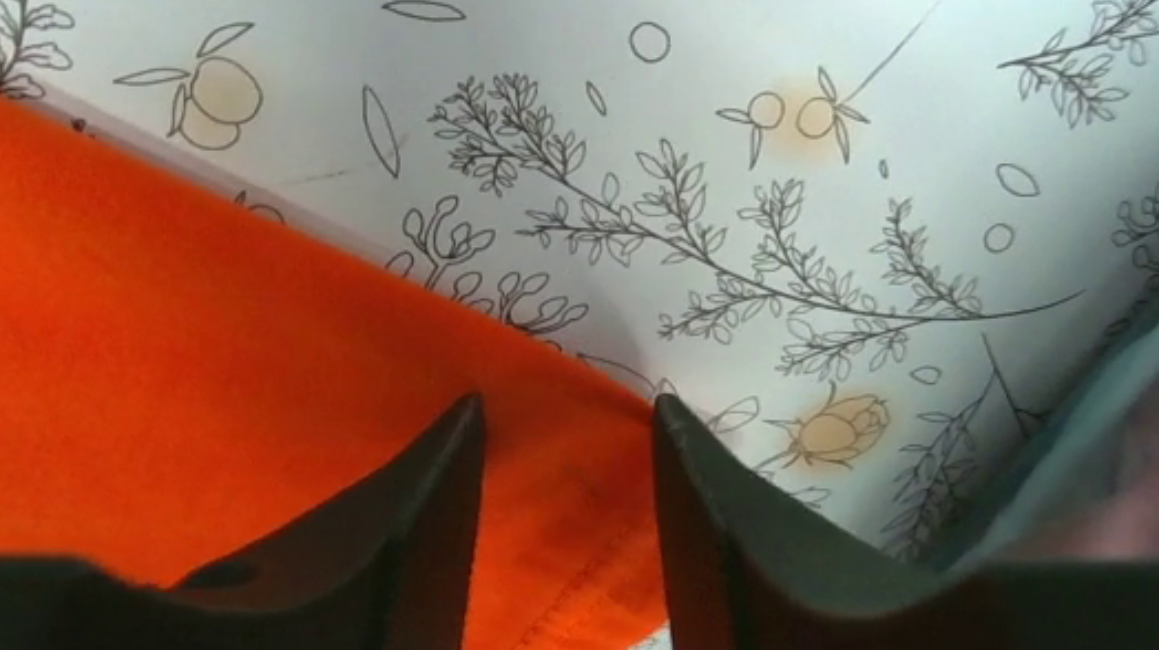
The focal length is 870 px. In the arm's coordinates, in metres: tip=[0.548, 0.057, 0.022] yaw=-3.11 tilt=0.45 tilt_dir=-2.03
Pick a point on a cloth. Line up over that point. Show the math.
Cloth: pixel (122, 370)
Where the gripper would land: (563, 408)
Error right in the picture: about -0.068 m
Error up in the picture: about 0.016 m
Picture right, in the arm's axes = (cos(yaw), sin(yaw)) = (cos(-3.11), sin(-3.11)) = (-1.000, -0.032)
Picture up, in the arm's axes = (-sin(yaw), cos(yaw)) = (0.032, -1.000)
Move = error right * picture right + error up * picture up = -0.068 * (-1.000, -0.032) + 0.016 * (0.032, -1.000) = (0.069, -0.014) m
Target = tip + move = (0.548, 0.057) + (0.069, -0.014) = (0.617, 0.043) m
Distance to move = sqrt(0.069^2 + (-0.014)^2) = 0.070 m
Already lined up (within 0.02 m)? 0.070 >= 0.02, so no
